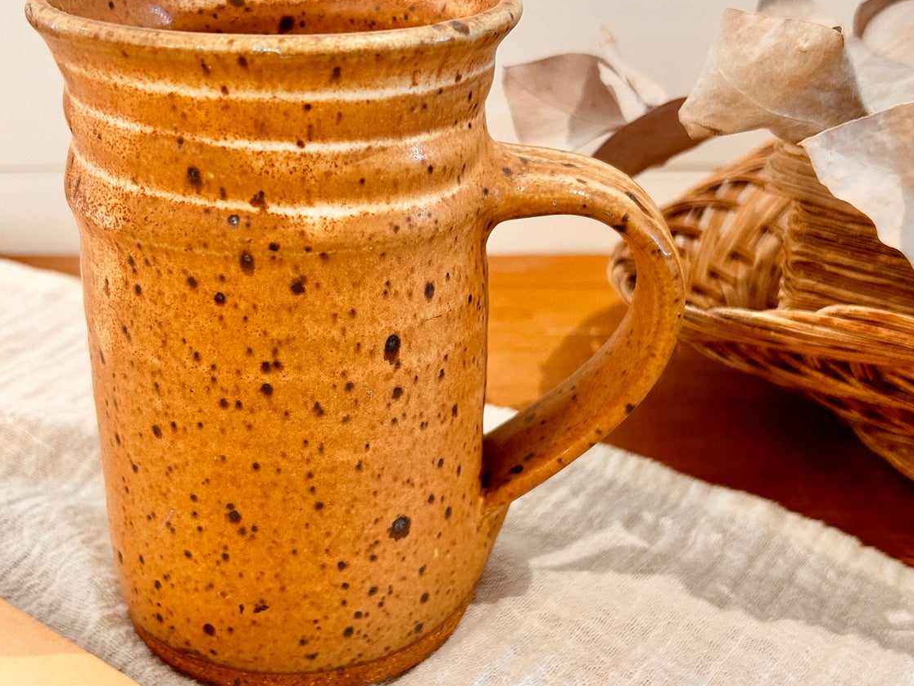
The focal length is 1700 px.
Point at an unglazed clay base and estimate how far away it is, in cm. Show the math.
Pixel: (305, 681)
Edge pixels: (156, 655), (456, 626)
Span in pixels = sqrt((456 - 156)^2 + (655 - 626)^2) = 301 px
True span: about 6.4 cm
Distance from the camera = focal length * true span / span in pixels = 1700 * 6.4 / 301 = 36.1 cm
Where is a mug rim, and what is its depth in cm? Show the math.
Pixel: (270, 41)
Edge pixels: (25, 9), (519, 13)
Span in pixels = sqrt((519 - 25)^2 + (13 - 9)^2) = 494 px
True span: about 8.8 cm
Distance from the camera = focal length * true span / span in pixels = 1700 * 8.8 / 494 = 30.3 cm
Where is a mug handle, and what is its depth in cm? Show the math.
Pixel: (628, 342)
Edge pixels: (567, 463), (599, 165)
Span in pixels = sqrt((599 - 567)^2 + (463 - 165)^2) = 300 px
True span: about 6.2 cm
Distance from the camera = focal length * true span / span in pixels = 1700 * 6.2 / 300 = 35.1 cm
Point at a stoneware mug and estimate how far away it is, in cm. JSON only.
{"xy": [310, 301], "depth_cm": 31.7}
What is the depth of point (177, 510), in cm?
34.0
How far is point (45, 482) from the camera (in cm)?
43.5
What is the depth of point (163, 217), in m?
0.314
